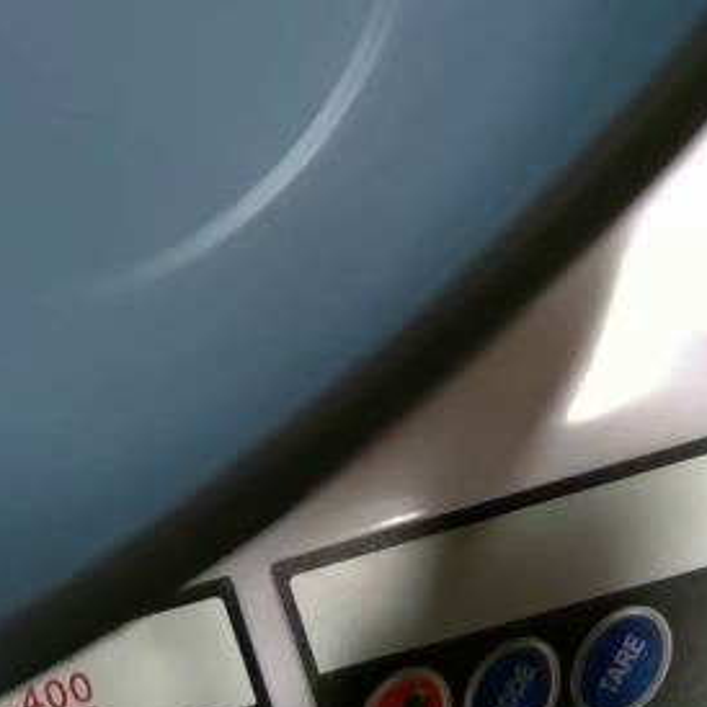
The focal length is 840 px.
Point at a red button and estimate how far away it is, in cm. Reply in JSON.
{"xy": [411, 682], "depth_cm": 10.7}
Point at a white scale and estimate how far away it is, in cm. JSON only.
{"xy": [584, 558], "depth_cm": 10.4}
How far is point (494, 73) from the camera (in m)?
0.108
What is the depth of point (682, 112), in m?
0.105
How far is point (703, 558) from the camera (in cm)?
10.2
